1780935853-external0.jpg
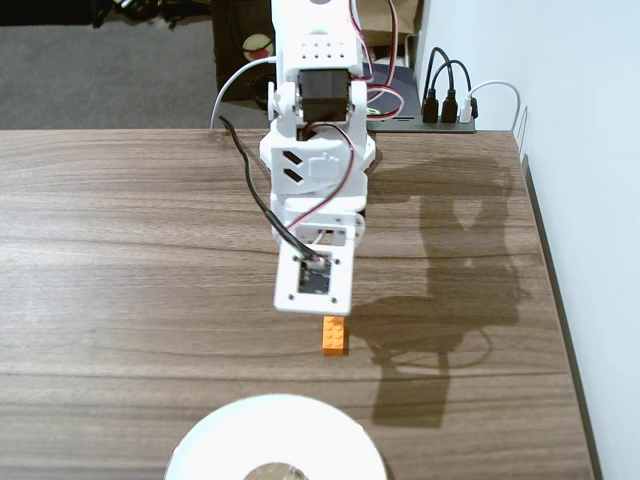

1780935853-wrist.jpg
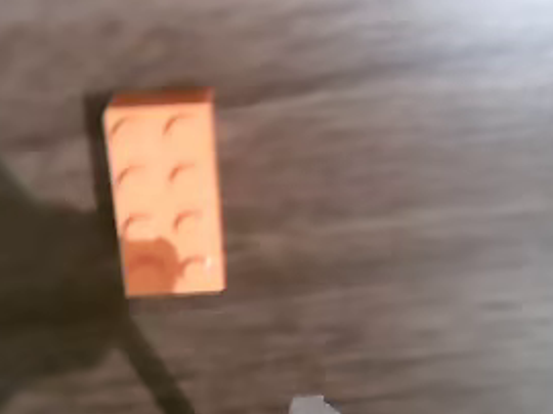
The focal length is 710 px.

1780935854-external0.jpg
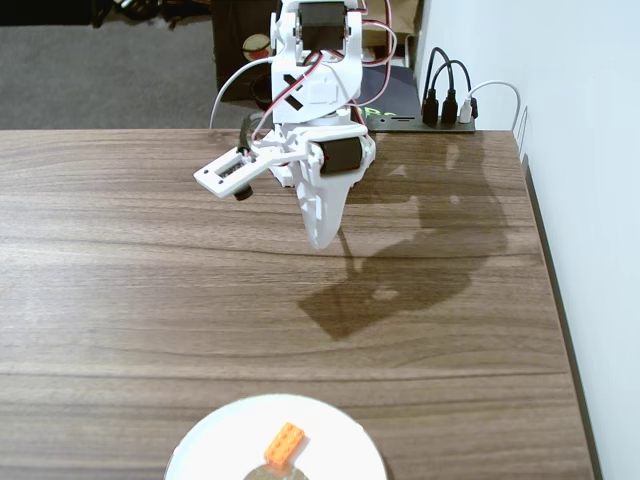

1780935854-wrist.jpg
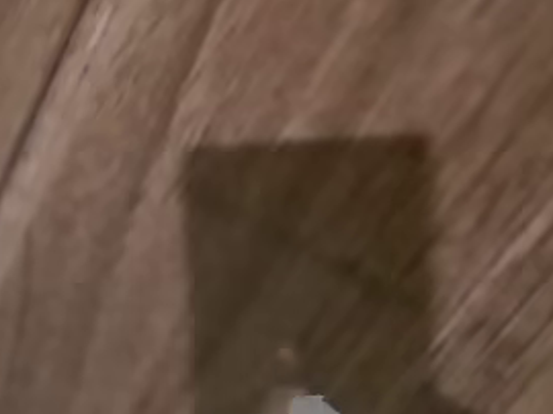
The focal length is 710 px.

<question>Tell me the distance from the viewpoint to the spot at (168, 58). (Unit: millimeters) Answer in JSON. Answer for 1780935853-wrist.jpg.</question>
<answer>{"answer_mm": 111}</answer>
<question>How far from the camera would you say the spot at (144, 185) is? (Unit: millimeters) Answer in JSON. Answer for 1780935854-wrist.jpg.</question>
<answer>{"answer_mm": 172}</answer>
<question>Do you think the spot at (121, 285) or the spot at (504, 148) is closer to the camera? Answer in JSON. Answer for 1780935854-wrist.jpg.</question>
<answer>{"answer": "spot at (504, 148)"}</answer>
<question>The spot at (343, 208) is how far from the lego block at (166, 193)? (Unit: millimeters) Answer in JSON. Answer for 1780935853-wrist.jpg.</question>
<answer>{"answer_mm": 32}</answer>
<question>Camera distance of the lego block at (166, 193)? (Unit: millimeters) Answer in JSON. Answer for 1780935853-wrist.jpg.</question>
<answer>{"answer_mm": 108}</answer>
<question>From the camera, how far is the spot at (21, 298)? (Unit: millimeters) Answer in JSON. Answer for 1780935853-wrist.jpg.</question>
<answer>{"answer_mm": 123}</answer>
